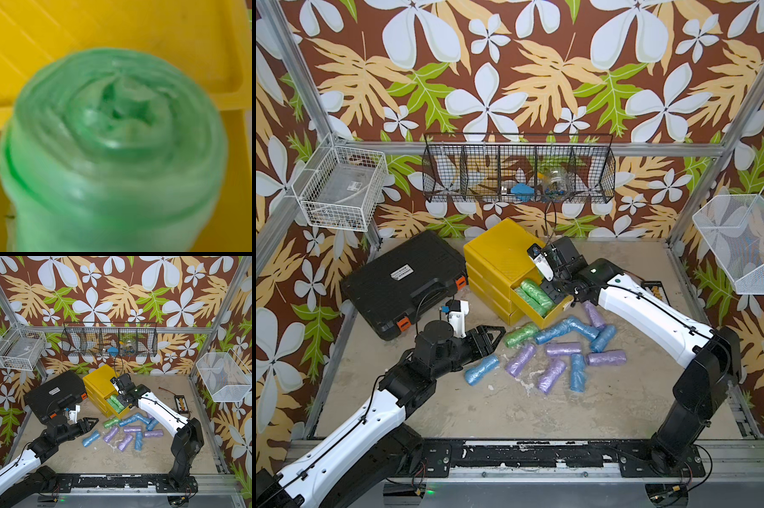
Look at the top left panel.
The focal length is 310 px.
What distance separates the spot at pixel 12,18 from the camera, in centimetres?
The spot at pixel 12,18 sits about 9 cm away.
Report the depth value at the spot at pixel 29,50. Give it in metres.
It's about 0.09 m away.
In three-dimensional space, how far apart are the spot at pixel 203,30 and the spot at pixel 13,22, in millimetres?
Estimated: 72 mm.
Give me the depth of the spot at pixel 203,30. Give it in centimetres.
12 cm from the camera.
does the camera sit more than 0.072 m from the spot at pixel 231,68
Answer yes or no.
Yes
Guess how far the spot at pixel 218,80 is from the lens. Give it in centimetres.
Around 12 cm.
